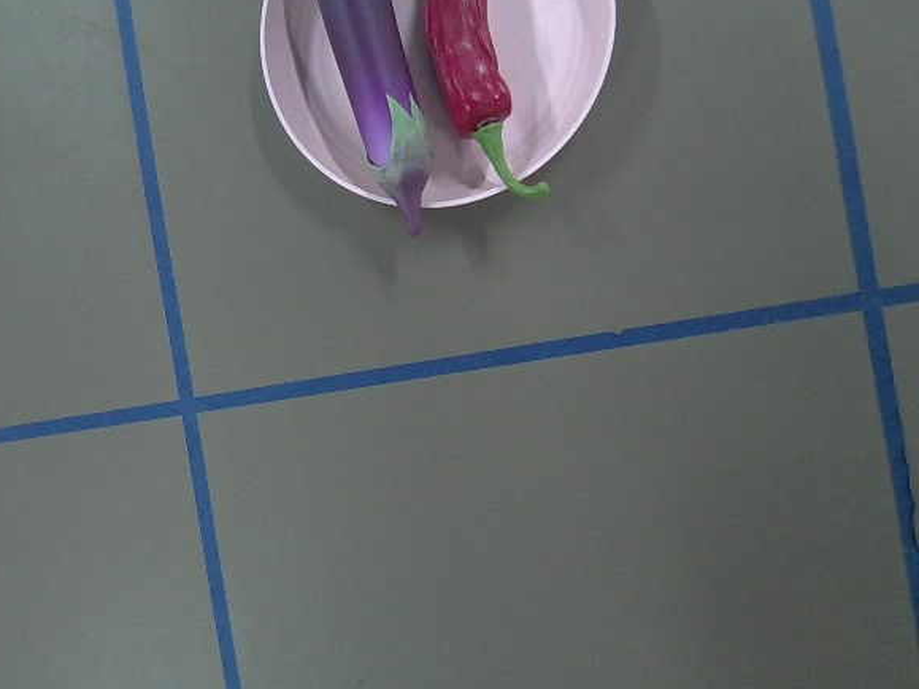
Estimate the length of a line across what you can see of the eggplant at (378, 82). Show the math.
True size ≈ 3.5 cm
Edge pixels: (347, 90), (410, 74)
Size in pixels = √((410 − 347)² + (90 − 74)²) = 65 px
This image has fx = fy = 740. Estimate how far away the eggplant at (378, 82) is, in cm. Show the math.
Distance = focal length × true size ÷ size in pixels = 740 × 3.5 ÷ 65 = 39.8 cm
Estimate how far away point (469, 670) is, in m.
0.44
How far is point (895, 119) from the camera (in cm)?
39.3
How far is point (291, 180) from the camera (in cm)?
45.4
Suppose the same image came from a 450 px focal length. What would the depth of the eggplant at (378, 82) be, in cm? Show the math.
Distance = focal length × true size ÷ size in pixels = 450 × 3.5 ÷ 65 = 24.2 cm
